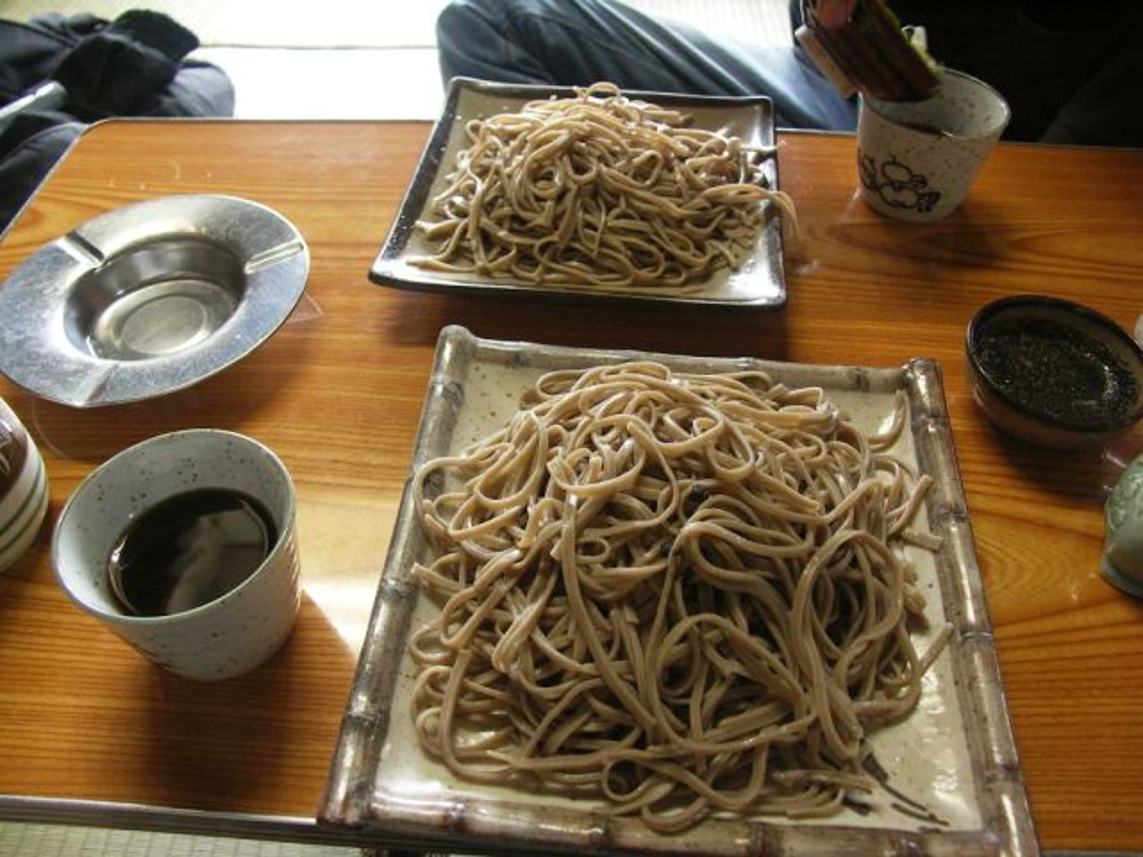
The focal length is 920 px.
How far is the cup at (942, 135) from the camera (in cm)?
54.1
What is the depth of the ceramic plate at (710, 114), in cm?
53.7
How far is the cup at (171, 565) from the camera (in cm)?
34.8
